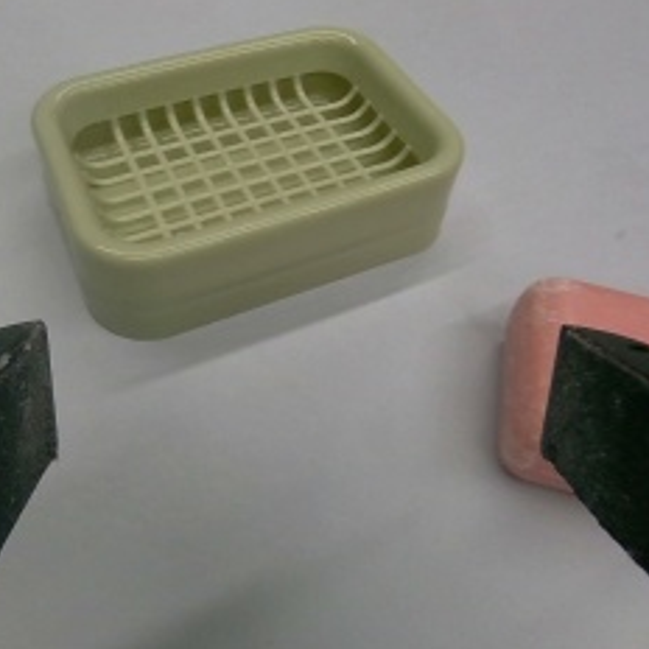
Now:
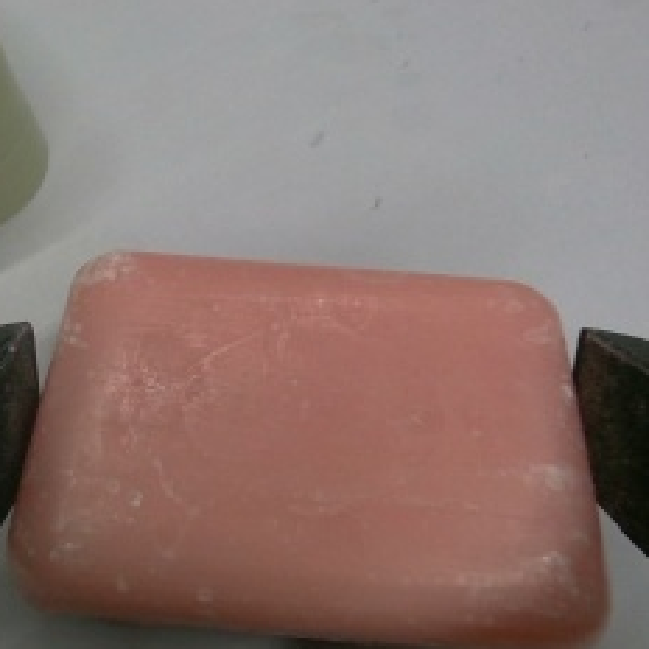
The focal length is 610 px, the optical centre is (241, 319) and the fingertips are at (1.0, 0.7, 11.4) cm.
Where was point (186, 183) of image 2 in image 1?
[534, 248]
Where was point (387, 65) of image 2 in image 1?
out of view
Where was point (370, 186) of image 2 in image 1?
out of view
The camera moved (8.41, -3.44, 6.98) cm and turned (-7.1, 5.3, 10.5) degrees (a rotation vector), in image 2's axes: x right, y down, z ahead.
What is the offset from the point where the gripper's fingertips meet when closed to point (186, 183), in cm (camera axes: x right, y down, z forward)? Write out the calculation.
Same point in image 1: (534, 248)
Lens distortion: small
With the camera's turn undone = (534, 248) rotated by (7.1, -5.3, -10.5) degrees = (450, 127)
Disparity in x = 450 - 186 = 264 px
Pixels from centre = 450 - 241 = 209 px
Depth = (focal length * move right - pixels from centre * move ahead) / disparity = (610 * 8.41 - 209 * 6.98) / 264 = (5130.1 - 1458.82) / 264 = 3671.28 / 264 = 13.9 cm
Right of the camera = (x - centre x) * depth / focal length = (186 - 241) * 13.9 / 610 = -1.3 cm
Down from the camera = (y - centre y) * depth / focal length = (183 - 319) * 13.9 / 610 = -3.1 cm
Offset = (right, down, depth) - fingertips = (-1.3, -3.1, 13.9) - (1.0, 0.7, 11.4) = (-2.3, -3.8, 2.5) cm
Between the fingers? no
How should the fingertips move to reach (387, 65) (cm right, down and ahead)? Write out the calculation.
Same point in image 1: out of view, so can't triangulate
Depth by eye ≈ 15.5 cm
Right of the camera = (x - centre x) * depth / focal length = (387 - 241) * 15.5 / 610 = 3.7 cm
Down from the camera = (y - centre y) * depth / focal length = (65 - 319) * 15.5 / 610 = -6.5 cm
Offset = (right, down, depth) - fingertips = (3.7, -6.5, 15.5) - (1.0, 0.7, 11.4) = (2.7, -7.2, 4.1) cm
Between the fingers? no
